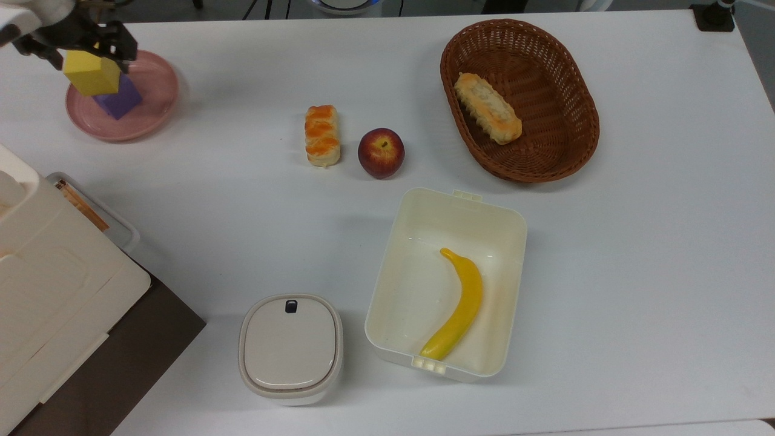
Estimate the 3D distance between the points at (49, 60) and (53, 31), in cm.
13.7
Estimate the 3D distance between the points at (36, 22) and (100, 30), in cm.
10.2
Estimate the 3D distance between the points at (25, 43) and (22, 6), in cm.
16.3
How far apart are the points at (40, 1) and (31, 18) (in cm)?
2.6
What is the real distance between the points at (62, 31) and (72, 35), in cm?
1.8
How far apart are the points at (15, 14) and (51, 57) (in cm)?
18.6
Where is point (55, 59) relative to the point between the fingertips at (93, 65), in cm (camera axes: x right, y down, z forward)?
-3.9, 0.0, -2.8
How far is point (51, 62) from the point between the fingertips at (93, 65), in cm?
5.2
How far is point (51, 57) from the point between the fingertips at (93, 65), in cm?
5.4
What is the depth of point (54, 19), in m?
0.614
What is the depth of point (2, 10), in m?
0.577
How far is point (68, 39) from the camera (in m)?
0.662
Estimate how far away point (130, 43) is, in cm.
74.6
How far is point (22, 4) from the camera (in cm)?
57.4
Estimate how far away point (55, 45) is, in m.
0.663
